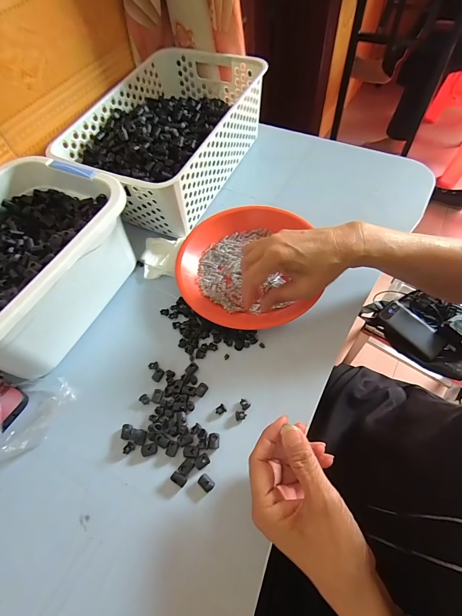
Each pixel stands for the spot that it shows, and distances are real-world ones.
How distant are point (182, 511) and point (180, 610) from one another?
69 millimetres

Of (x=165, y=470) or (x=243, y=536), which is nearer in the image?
(x=243, y=536)

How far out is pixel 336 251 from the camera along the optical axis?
1.041 feet

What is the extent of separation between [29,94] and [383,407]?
25.33 inches

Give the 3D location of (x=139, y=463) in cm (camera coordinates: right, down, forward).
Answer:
(-9.2, 15.6, 30.9)

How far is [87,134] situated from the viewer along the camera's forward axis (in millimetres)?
453

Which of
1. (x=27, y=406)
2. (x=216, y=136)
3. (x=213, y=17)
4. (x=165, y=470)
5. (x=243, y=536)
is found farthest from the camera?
(x=213, y=17)

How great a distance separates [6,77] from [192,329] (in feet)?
1.221

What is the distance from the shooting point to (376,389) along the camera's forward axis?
0.490 m

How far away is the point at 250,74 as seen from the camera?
0.489m

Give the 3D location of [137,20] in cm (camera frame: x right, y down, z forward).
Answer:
(-13.8, -42.3, 45.2)

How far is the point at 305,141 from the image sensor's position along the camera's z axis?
54.8 centimetres

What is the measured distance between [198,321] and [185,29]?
0.471 meters

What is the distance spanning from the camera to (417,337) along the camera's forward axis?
72.2cm

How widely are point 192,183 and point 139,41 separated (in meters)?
0.275

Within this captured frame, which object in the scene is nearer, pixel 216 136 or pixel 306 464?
pixel 306 464

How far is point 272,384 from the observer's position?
13.47 inches

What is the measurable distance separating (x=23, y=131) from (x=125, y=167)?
133 millimetres

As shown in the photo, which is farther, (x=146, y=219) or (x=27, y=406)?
(x=146, y=219)

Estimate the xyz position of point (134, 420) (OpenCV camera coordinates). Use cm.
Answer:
(-10.4, 12.2, 33.3)

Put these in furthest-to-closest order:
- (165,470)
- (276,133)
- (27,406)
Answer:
1. (276,133)
2. (27,406)
3. (165,470)

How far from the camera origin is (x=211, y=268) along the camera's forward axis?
426 mm

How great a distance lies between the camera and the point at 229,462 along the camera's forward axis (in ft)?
1.002
